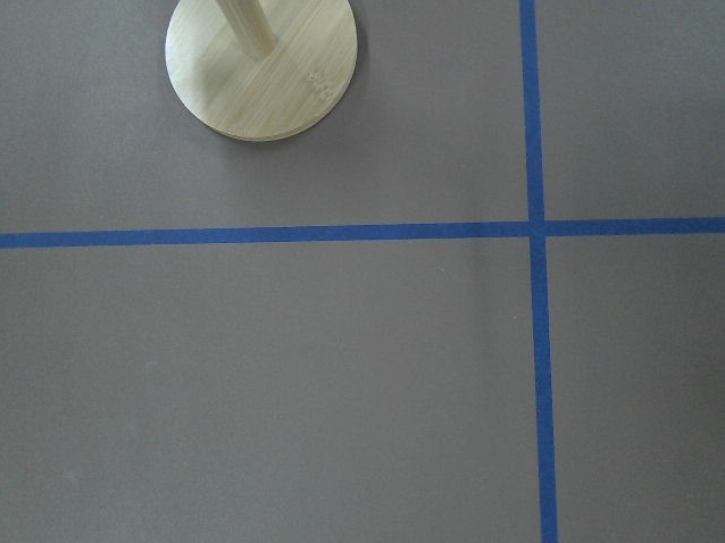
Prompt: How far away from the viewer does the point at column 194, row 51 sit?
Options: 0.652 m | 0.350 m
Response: 0.350 m

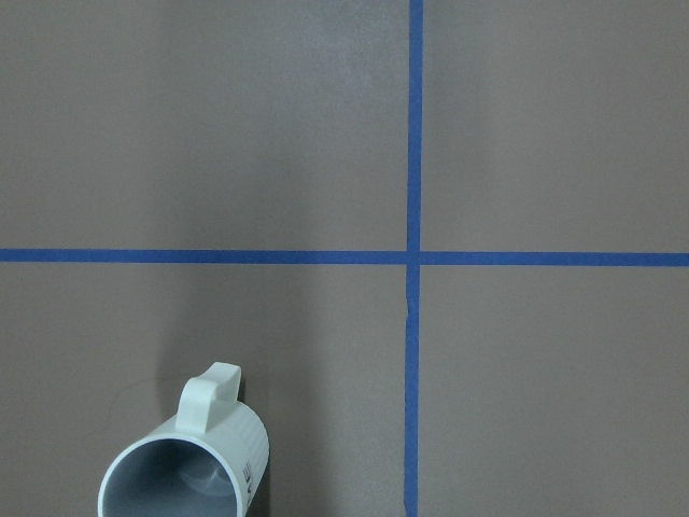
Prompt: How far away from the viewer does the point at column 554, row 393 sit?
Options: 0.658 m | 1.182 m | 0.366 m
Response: 0.366 m

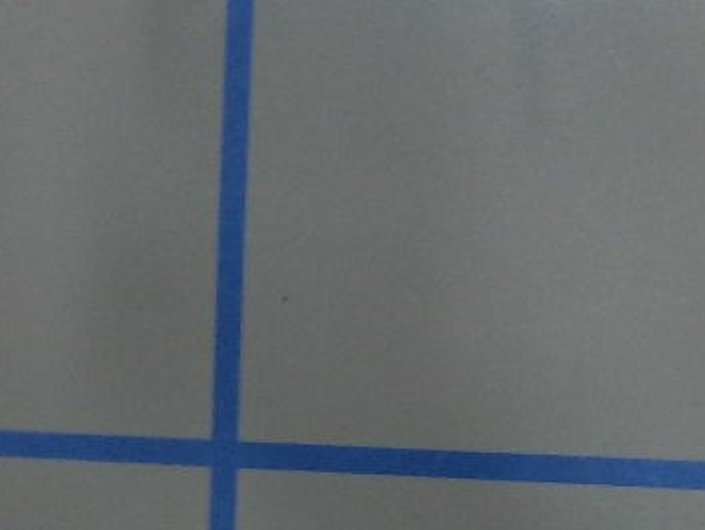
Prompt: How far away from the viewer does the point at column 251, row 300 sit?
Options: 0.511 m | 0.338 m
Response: 0.338 m

